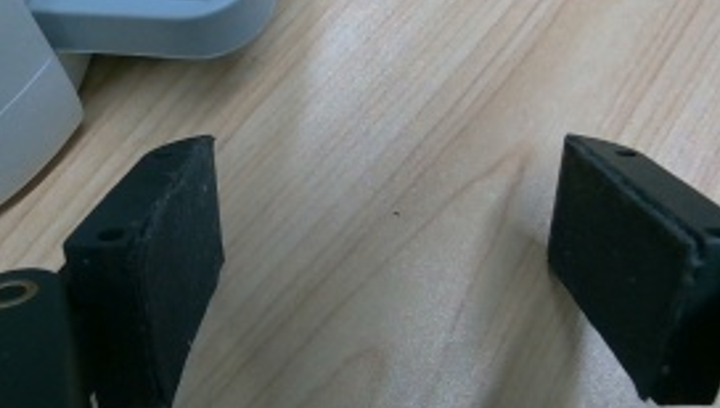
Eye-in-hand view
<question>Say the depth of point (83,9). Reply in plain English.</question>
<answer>The camera is 9.1 centimeters from point (83,9).</answer>
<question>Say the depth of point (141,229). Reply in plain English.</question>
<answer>The camera is 6.7 centimeters from point (141,229).</answer>
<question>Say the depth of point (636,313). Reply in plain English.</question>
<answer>The camera is 7.5 centimeters from point (636,313).</answer>
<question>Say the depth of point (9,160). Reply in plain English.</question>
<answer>The camera is 9.6 centimeters from point (9,160).</answer>
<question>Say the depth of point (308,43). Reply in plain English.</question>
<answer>The camera is 12.6 centimeters from point (308,43).</answer>
